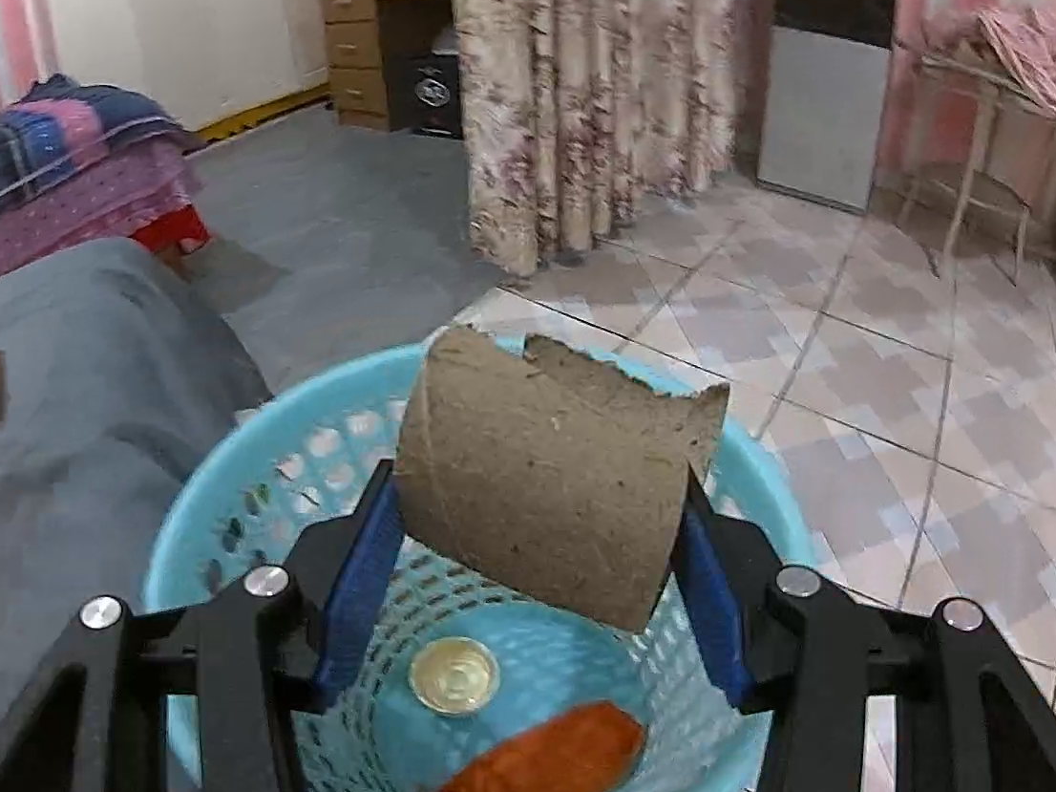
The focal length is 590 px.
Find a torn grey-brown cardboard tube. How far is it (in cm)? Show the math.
Position in the image: (557, 462)
Edges: (407, 410), (683, 511)
Span in pixels = √((683 - 407)² + (511 - 410)²) = 294 px
Real span ≈ 5.6 cm
Distance = focal length × real span / span in pixels = 590 × 5.6 / 294 = 11.2 cm
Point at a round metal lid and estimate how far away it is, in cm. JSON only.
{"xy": [454, 677], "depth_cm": 34.8}
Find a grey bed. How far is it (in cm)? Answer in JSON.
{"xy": [79, 415], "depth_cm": 26.2}
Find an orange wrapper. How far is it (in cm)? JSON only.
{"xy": [542, 768], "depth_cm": 28.8}
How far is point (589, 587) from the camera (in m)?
0.106
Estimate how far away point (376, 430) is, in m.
0.296
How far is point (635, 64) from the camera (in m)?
1.169
